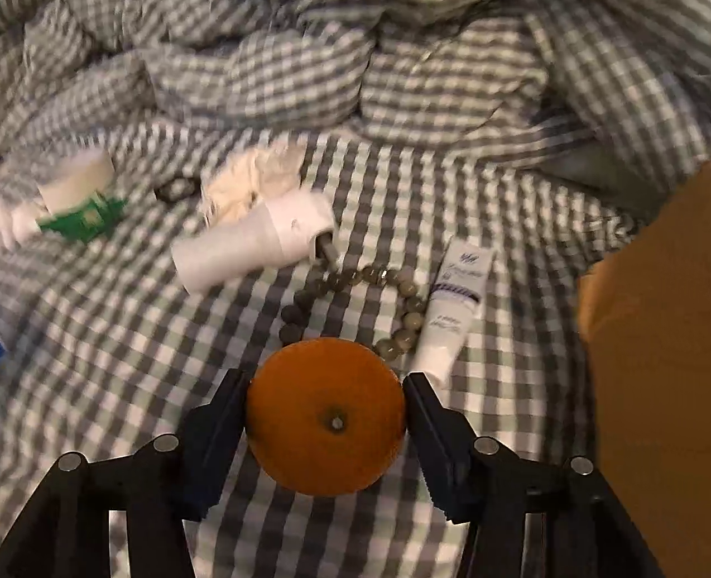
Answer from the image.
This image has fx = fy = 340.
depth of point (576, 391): 0.171 metres
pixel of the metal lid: not found
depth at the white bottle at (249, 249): 0.194 metres
